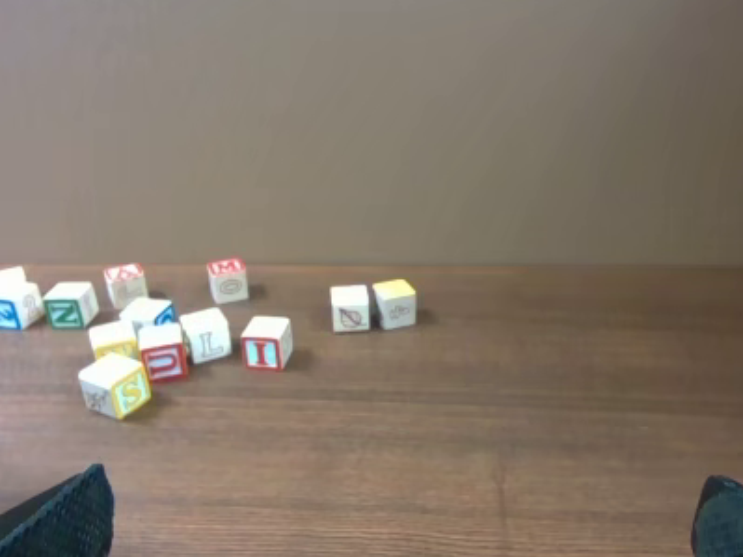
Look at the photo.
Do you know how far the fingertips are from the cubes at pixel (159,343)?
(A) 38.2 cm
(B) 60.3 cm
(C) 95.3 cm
A
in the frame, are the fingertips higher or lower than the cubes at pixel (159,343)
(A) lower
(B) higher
A
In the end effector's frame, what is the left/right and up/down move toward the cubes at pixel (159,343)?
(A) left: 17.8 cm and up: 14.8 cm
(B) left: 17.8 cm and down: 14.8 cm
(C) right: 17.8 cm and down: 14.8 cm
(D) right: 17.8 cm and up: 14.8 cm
B
